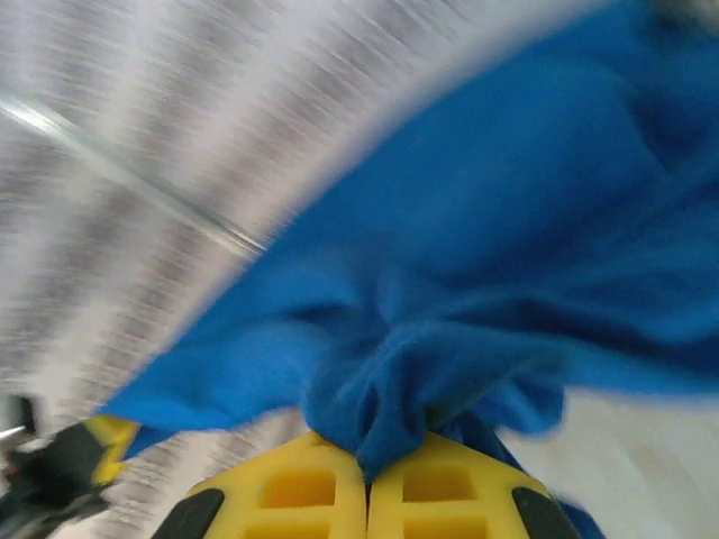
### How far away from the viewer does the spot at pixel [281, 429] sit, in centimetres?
89.3 cm.

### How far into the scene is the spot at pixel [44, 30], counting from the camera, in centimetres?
58.8 cm.

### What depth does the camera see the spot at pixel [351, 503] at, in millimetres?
61 mm.

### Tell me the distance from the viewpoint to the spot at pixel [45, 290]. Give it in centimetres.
70.5 cm.

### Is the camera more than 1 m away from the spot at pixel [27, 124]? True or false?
False.

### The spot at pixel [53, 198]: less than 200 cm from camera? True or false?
True.

